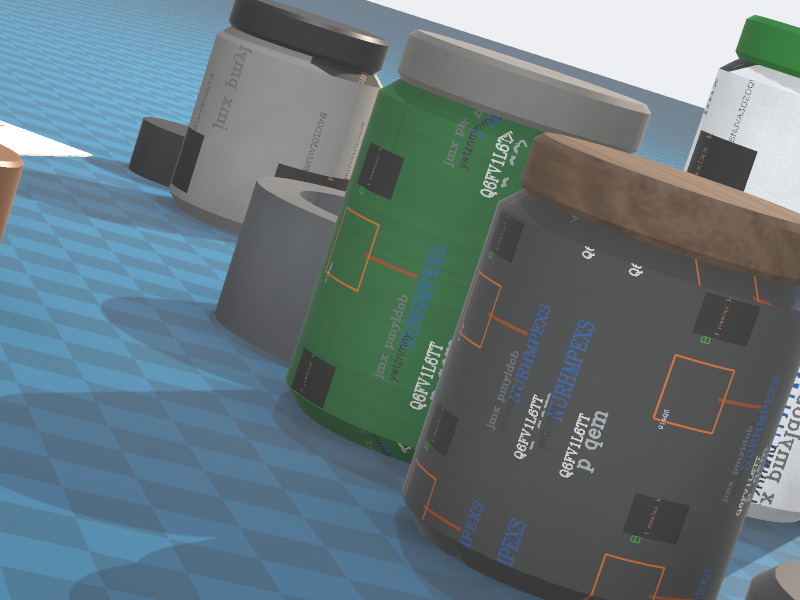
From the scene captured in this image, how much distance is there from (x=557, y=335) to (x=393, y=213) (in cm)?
11.2

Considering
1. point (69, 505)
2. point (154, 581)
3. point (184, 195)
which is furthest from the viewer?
point (184, 195)

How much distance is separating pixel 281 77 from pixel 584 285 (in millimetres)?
439

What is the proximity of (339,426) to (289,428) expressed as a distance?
0.016 metres

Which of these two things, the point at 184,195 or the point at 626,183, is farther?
the point at 184,195

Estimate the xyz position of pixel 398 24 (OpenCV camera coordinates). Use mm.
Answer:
(-3, -540, 4384)

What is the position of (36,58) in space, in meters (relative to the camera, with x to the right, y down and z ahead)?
(-0.232, -0.154, 1.427)

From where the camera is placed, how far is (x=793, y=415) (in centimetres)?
70.7

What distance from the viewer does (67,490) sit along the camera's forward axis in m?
0.499

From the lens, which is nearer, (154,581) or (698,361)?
(154,581)

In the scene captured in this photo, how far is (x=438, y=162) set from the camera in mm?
622

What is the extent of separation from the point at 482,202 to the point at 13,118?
1.737 ft

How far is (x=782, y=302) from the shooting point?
0.533 m

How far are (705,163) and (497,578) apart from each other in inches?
8.72

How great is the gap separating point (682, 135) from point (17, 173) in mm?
2971

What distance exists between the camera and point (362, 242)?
2.087ft

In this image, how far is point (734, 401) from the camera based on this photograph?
0.532 m

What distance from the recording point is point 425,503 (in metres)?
0.553

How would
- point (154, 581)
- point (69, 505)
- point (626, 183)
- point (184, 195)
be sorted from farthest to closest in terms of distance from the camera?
point (184, 195) → point (626, 183) → point (69, 505) → point (154, 581)

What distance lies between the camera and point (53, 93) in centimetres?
126.3

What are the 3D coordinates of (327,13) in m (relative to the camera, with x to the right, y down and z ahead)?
(-0.122, -0.481, 3.755)

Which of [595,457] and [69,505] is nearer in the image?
[69,505]

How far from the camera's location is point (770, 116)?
0.700 meters
